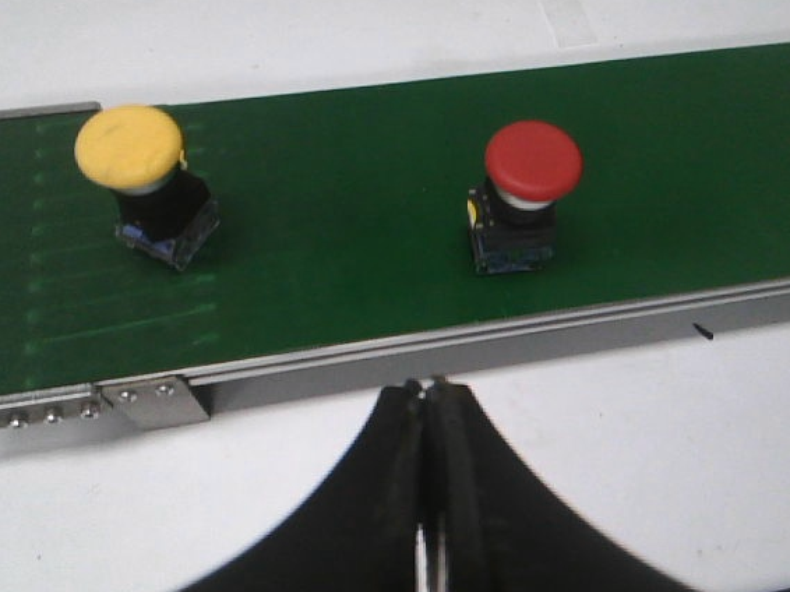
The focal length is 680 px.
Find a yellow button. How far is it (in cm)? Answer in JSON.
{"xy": [130, 144], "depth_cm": 25.0}
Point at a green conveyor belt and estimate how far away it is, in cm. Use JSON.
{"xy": [727, 157], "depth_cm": 36.8}
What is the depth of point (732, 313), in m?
0.407
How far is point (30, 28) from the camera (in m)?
0.461
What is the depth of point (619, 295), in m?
0.328
